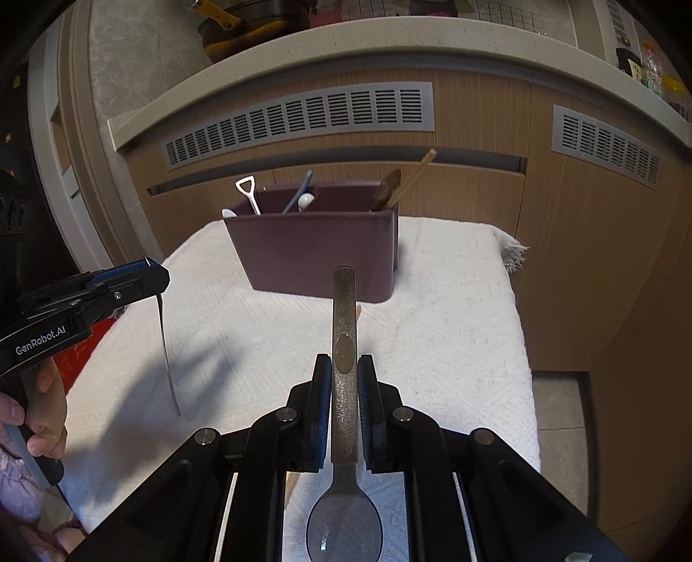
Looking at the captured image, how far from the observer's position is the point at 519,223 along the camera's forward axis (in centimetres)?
37.2

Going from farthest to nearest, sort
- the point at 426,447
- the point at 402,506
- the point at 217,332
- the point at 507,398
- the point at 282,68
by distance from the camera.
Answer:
the point at 282,68 → the point at 217,332 → the point at 507,398 → the point at 402,506 → the point at 426,447

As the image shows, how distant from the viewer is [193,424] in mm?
190

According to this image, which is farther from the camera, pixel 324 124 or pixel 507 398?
pixel 324 124

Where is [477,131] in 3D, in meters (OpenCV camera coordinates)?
(0.197, -0.239, 0.304)

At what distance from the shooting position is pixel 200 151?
1.465 feet

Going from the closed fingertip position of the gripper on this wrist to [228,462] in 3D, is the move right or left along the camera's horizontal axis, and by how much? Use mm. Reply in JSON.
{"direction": "left", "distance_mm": 35}

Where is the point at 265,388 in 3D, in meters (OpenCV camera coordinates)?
(-0.069, 0.084, 0.217)

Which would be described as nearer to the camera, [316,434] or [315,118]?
[316,434]

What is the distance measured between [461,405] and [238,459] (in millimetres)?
176

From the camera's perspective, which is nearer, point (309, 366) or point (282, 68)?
point (309, 366)

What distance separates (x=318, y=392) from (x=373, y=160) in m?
0.402

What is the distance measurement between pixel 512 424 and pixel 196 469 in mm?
209

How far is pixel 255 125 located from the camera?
1.276ft

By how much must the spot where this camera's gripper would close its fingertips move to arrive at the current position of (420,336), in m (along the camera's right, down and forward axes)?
(0.070, 0.004, 0.112)

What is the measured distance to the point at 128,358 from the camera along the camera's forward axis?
255 mm

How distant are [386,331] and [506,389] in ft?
0.411

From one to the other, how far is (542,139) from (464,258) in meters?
0.241

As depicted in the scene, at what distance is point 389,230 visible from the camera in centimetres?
22.6

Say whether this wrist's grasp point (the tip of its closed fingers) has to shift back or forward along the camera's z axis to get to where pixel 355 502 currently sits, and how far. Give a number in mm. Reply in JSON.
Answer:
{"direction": "back", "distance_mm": 42}

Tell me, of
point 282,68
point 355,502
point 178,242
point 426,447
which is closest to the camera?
point 426,447

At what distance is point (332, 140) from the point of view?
1.250ft

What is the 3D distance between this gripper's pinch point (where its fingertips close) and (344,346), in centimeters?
1.0

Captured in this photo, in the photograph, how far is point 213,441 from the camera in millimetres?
62

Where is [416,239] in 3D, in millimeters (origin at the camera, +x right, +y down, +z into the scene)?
(104, -78, 372)

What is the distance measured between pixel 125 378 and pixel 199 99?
1.618 ft

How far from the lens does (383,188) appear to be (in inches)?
8.19
